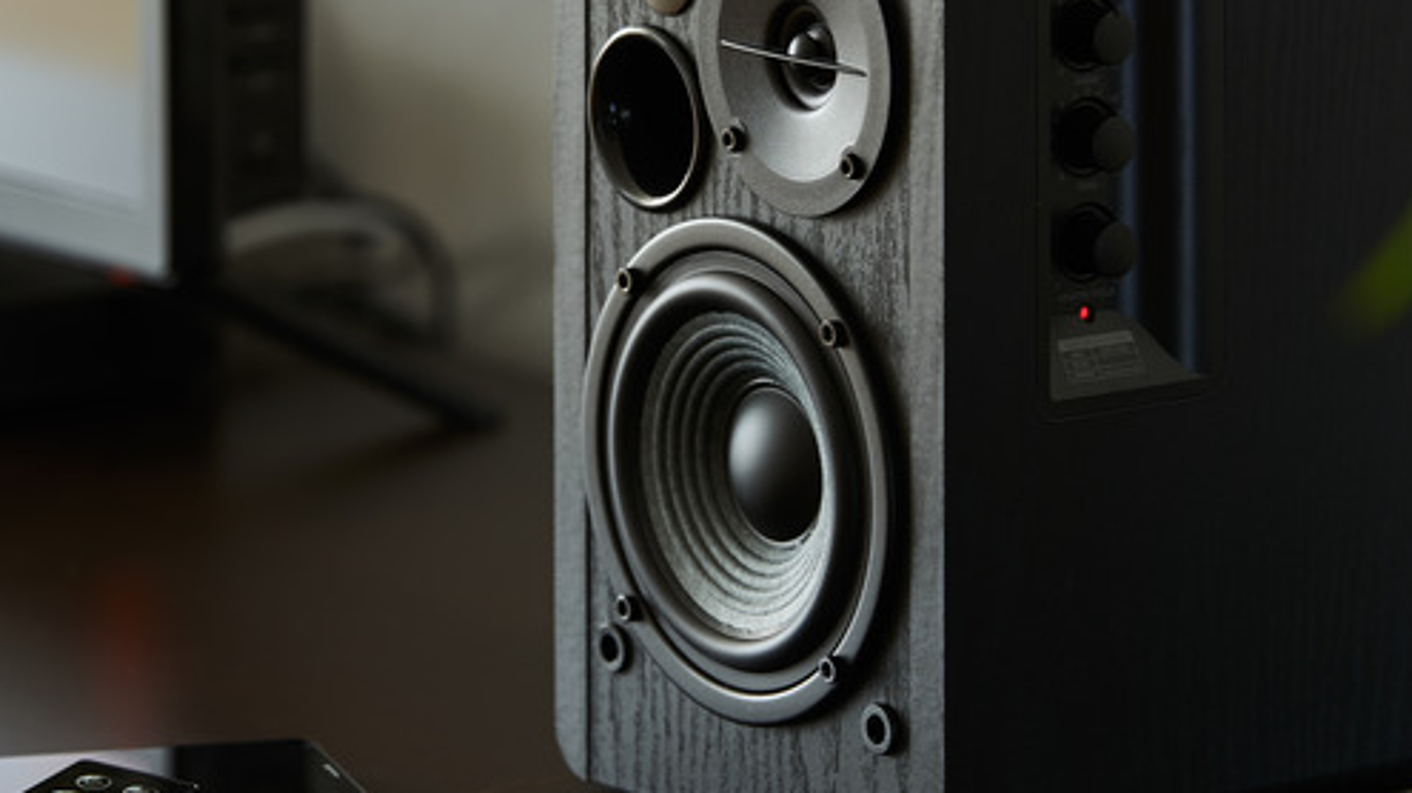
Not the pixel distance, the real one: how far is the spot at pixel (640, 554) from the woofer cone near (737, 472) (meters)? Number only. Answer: 0.030
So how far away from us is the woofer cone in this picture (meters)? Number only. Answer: 1.087
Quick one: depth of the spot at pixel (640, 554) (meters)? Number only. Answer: 1.097
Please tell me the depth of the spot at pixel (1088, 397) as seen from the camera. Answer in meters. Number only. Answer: 1.036
